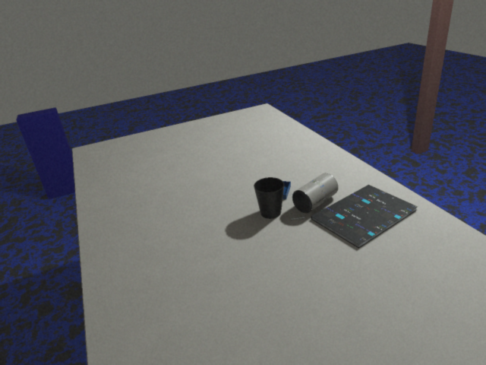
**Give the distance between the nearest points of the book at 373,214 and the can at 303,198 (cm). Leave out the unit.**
1

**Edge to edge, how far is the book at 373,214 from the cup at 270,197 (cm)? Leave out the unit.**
8

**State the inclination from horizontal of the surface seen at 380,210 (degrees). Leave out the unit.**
0

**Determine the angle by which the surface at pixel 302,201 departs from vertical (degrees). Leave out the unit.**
0

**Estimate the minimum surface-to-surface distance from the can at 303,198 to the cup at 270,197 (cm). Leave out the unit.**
3

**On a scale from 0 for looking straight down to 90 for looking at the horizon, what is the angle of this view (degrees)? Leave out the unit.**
60

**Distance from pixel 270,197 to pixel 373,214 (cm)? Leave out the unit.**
26

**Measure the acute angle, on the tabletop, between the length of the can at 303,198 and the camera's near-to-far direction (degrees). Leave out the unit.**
50

